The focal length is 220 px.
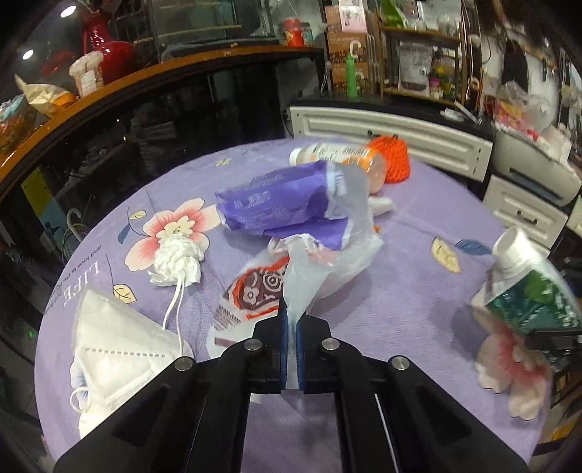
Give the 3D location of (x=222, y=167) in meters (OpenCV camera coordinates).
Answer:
(-0.138, -0.154, 0.414)

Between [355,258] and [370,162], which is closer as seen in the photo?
[355,258]

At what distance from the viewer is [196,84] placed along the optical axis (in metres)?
1.36

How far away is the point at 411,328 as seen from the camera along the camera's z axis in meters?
0.15

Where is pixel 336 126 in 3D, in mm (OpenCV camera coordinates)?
(168, -441, 743)

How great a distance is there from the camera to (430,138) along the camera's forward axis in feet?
1.87

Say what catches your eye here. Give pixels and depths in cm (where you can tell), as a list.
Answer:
- clear plastic bag (327,255)
- white face mask (116,349): 10.4 cm
- printer (538,164)
- crumpled tissue (178,258): 20.5 cm
- orange-tinted bottle (342,156): 24.8 cm
- carton (527,291)

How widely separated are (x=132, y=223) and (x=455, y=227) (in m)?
0.50

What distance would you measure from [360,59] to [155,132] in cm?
170.8

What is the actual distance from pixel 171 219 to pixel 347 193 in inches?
10.76

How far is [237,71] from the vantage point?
1105 millimetres

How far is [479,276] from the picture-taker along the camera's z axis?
16.9 centimetres

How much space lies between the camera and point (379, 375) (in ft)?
0.22

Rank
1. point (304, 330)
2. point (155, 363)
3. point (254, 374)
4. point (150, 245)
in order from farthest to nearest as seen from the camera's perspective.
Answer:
point (150, 245) > point (155, 363) > point (304, 330) > point (254, 374)

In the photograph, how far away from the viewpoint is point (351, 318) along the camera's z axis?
0.555ft

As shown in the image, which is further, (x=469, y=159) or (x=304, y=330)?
(x=469, y=159)

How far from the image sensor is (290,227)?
0.18m

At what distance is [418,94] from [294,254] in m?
0.91
